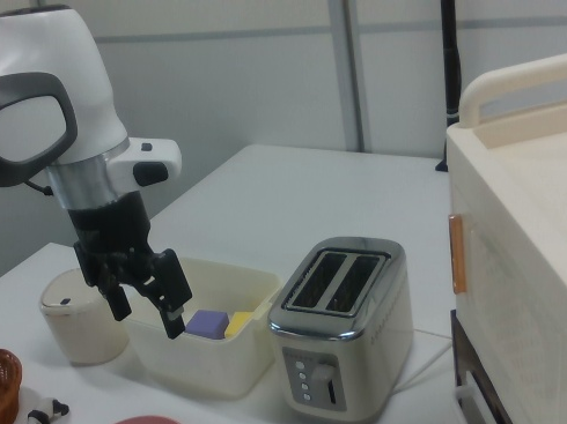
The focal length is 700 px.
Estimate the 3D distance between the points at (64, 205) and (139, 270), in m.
0.101
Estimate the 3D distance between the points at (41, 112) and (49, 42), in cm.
6.5
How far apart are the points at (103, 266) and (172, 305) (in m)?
0.093
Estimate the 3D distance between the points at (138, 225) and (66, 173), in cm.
9.1
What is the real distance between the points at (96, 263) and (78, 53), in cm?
25.6
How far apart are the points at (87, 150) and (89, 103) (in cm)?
4.3
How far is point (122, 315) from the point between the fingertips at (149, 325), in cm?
4.4
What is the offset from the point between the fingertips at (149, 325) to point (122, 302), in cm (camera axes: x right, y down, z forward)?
-3.4, -2.5, 2.1
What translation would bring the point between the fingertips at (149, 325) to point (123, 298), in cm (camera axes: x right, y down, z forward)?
-3.3, -2.9, 2.2
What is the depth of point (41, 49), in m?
0.593
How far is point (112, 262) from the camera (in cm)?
74.5
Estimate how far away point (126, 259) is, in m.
0.723
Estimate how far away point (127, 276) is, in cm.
72.5
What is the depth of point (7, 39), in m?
0.587
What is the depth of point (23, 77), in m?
0.582
